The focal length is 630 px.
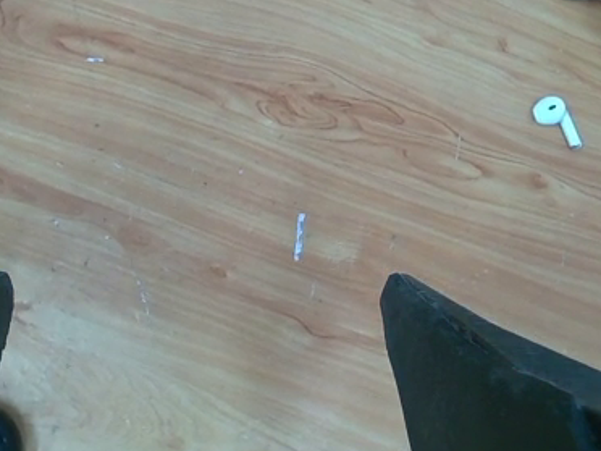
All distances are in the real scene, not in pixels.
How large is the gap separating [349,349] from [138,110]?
17.5cm

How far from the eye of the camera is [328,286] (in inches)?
13.37

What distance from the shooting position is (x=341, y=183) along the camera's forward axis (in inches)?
13.86

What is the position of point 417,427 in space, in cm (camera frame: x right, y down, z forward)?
(2.3, 4.1, 13.2)

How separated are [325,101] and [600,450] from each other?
0.30 m

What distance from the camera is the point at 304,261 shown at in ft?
1.12

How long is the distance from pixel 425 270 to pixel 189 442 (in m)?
0.15

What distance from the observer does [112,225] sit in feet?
1.09

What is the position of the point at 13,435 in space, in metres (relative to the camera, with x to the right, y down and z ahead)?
(-0.143, 0.105, 0.301)

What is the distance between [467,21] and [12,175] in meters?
0.28

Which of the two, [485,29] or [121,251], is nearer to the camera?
[121,251]

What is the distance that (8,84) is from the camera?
0.34 m

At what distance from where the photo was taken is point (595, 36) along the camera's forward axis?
38.6cm

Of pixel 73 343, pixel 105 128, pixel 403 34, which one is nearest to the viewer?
pixel 73 343

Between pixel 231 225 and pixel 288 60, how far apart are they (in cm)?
10.3

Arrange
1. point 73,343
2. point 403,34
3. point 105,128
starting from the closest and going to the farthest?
point 73,343 < point 105,128 < point 403,34

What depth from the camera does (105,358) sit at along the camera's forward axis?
32.0 centimetres

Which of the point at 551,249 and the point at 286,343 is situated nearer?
the point at 286,343

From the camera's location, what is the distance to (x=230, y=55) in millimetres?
361

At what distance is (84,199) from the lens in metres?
0.34

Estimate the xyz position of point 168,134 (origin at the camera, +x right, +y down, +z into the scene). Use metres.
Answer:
(-0.074, -0.051, 0.347)

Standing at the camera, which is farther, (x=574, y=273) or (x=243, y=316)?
(x=574, y=273)
